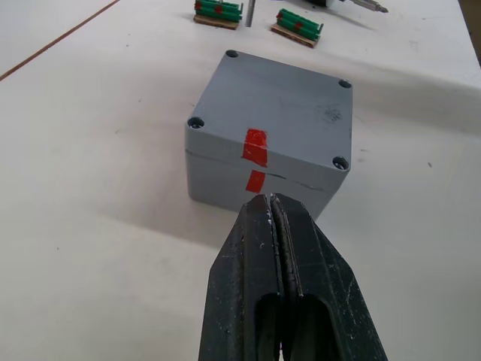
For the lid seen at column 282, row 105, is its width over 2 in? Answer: yes
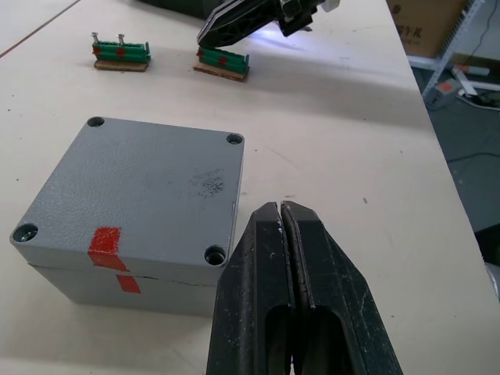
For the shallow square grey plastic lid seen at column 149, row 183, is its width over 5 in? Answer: no
